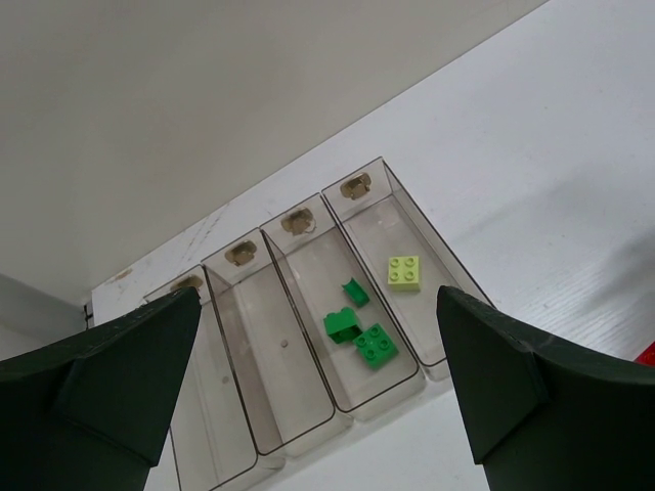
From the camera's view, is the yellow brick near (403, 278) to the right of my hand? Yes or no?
yes
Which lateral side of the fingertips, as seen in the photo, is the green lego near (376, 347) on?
right
